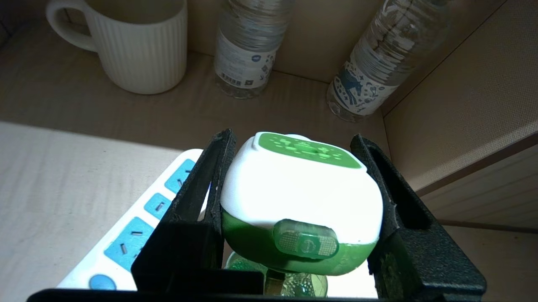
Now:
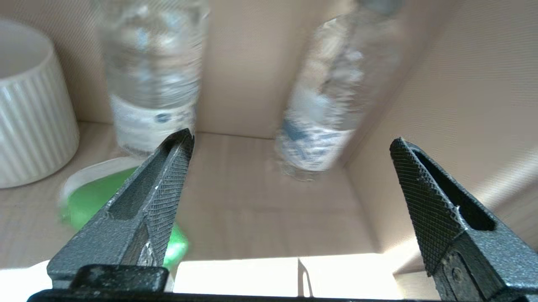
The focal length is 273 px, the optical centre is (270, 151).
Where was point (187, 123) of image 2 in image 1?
[269, 64]
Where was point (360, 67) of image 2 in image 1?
[412, 37]
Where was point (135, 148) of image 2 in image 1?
[230, 77]
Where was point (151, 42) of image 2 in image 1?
[260, 2]
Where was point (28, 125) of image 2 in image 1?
[166, 52]
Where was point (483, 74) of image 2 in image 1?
[510, 57]
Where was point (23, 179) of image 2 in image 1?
[152, 90]
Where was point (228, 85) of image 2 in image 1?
[301, 34]
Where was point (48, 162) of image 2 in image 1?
[166, 81]
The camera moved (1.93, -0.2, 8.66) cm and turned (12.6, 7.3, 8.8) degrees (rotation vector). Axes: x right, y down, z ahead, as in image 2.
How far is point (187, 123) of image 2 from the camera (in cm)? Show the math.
Same point in image 1: (269, 64)
Lens distortion: small
With the camera's turn undone = (269, 64) rotated by (-12.6, -7.3, -8.8) degrees = (226, 130)
Parallax in x = 226 - 187 = 39 px
Pixels from centre = 226 - 270 = -44 px
Depth = (focal length · move right - pixels from centre · move ahead) / parallax = (273 · 1.93 - (-44) · 8.66) / 39 = (526.89 - (-381.04)) / 39 = 907.93 / 39 = 23.3 cm
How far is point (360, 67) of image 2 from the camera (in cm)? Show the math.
Same point in image 1: (412, 37)
Lens distortion: small
With the camera's turn undone = (412, 37) rotated by (-12.6, -7.3, -8.8) degrees = (350, 91)
Parallax in y = 91 - 67 = 24 px
Pixels from centre = 91 - 151 = -60 px
Depth = (focal length · move down - pixels from centre · move ahead) / parallax = (273 · (-0.2) - (-60) · 8.66) / 24 = (-54.6 - (-519.6)) / 24 = 465 / 24 = 19.4 cm
